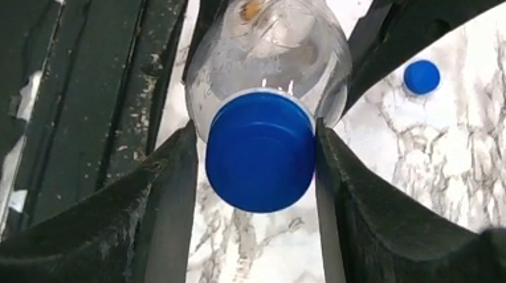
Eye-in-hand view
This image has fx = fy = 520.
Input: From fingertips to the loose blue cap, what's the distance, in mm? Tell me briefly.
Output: Straight-line range from the fingertips to the loose blue cap: 339 mm.
